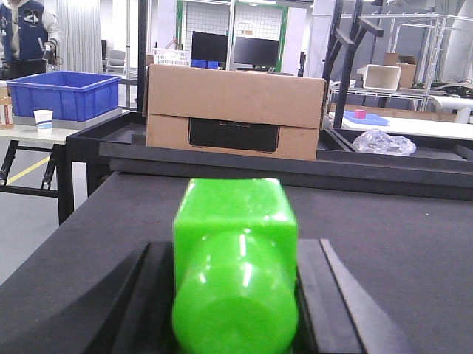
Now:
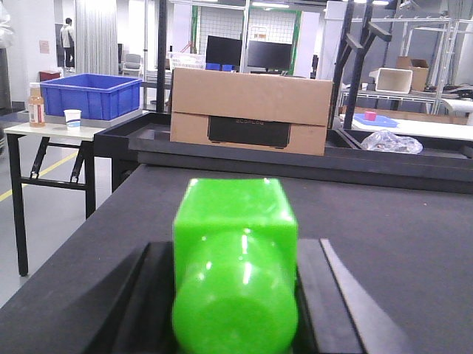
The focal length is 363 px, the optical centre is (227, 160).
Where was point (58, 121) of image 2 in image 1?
[28, 122]
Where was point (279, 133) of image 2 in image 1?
[267, 136]
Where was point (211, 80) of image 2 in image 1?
[190, 78]
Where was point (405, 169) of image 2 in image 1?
[403, 174]
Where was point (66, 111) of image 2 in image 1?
[35, 112]
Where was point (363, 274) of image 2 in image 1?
hidden
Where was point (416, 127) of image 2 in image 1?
[407, 125]
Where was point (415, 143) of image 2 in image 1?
[408, 143]
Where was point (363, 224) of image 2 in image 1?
[361, 240]
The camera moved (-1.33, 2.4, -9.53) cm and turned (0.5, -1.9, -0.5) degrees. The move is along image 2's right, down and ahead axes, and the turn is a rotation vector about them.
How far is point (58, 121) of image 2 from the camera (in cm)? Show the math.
Match in image 1: (28, 122)
Lens distortion: small
Without the rotation = (28, 122) rotated by (-0.5, 1.9, 0.5) degrees = (44, 124)
Disparity in x = 44 - 58 = -14 px
Pixels from centre = 44 - 227 = -183 px
Depth = (focal length × move right - pixels from centre × move ahead) / disparity = (363 × (-1.33) - (-183) × (-9.53)) / (-14) = (-482.79 - 1743.99) / (-14) = -2226.78 / (-14) = 159.1 cm
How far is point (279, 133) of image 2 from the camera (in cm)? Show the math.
Match in image 1: (267, 136)
Lens distortion: small
Without the rotation = (267, 136) rotated by (-0.5, 1.9, 0.5) degrees = (279, 139)
Disparity in y = 139 - 133 = 6 px, too small to triangulate
Depth ≈ 104.0 cm
